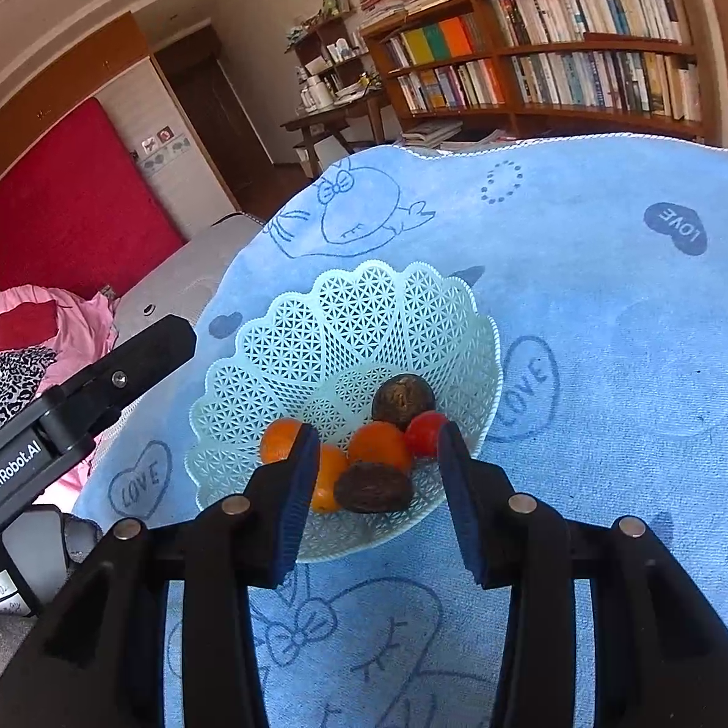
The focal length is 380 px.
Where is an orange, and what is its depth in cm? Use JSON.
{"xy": [376, 442], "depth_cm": 20.3}
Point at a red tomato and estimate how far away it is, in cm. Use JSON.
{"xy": [424, 429], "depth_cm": 20.1}
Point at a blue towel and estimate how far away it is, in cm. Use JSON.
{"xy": [672, 294], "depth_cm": 21.6}
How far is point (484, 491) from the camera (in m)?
0.076
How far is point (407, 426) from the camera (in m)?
0.221
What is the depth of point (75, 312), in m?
1.643
